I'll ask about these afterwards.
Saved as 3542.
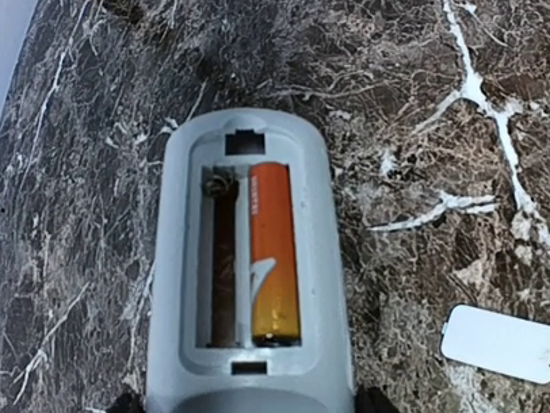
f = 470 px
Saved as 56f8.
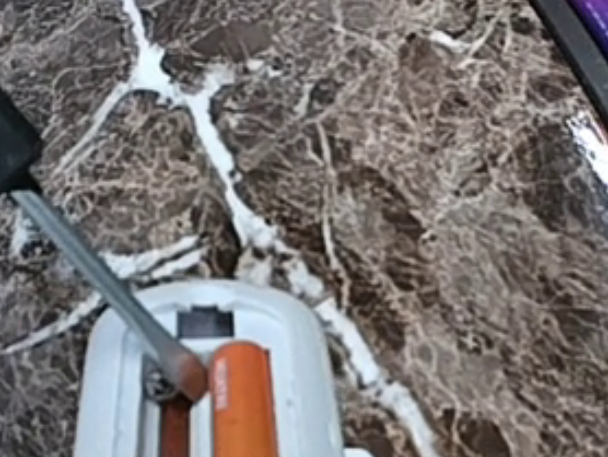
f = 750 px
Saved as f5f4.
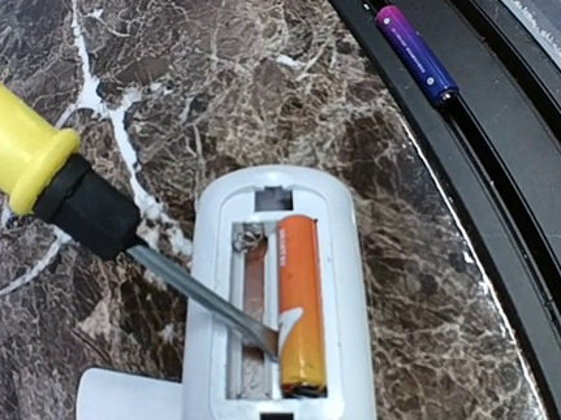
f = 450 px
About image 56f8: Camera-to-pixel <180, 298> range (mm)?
Approx. 130 mm
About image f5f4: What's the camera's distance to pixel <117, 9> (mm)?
Approx. 205 mm
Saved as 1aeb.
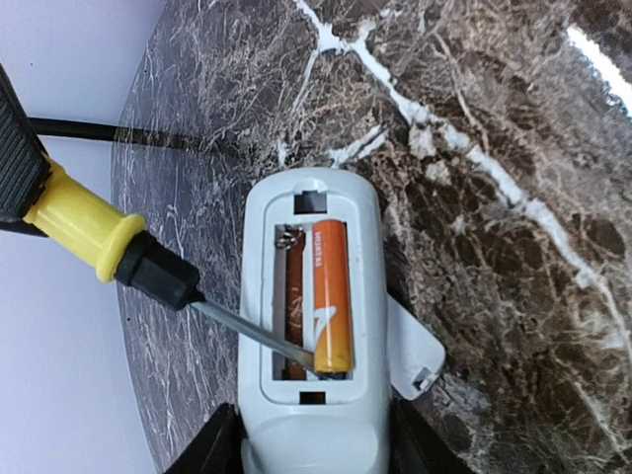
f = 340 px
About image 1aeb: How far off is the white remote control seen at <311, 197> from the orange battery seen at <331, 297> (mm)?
Approx. 33 mm
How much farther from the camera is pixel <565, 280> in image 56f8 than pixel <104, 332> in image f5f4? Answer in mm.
22 mm
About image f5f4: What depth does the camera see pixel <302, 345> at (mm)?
Approx. 93 mm
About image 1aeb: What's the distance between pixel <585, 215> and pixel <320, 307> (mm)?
Approx. 81 mm
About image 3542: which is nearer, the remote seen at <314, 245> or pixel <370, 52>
The remote seen at <314, 245>
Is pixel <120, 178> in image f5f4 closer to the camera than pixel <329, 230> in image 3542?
No
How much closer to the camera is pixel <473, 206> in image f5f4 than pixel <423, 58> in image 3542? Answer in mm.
141 mm
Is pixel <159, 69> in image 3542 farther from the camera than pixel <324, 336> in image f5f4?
Yes
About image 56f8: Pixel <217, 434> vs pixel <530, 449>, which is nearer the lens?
Pixel <217, 434>
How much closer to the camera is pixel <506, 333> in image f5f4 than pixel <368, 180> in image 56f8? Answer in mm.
83 mm
